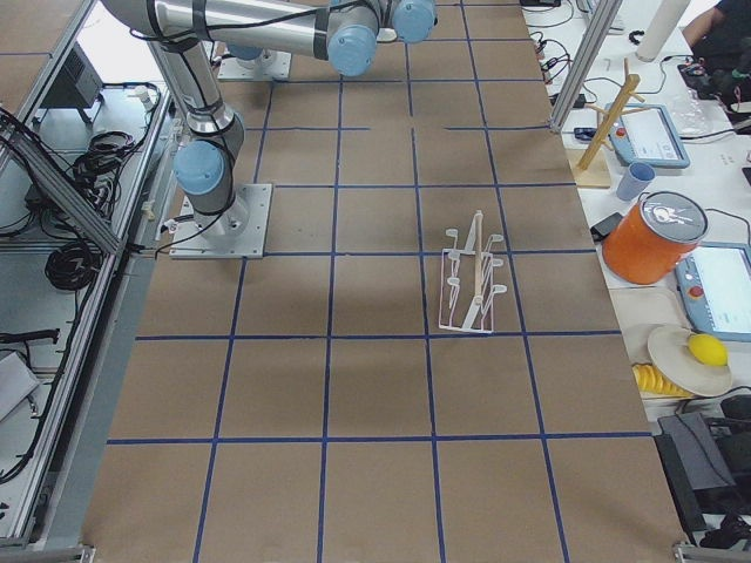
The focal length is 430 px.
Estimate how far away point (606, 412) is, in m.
0.966
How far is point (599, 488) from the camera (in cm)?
89.0
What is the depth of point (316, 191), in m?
1.290
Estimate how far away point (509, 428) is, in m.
0.950
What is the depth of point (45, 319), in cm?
179.5
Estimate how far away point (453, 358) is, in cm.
103.2
